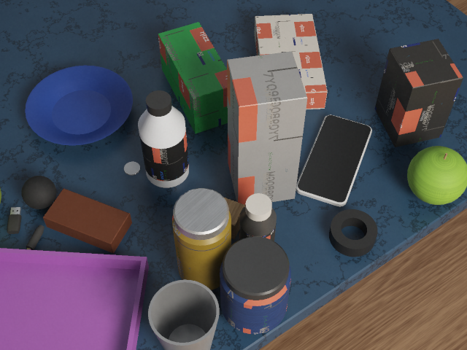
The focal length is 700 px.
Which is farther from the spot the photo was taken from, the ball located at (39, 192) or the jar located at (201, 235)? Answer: ball
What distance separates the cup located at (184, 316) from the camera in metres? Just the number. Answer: 0.786
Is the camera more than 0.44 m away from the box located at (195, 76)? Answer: yes
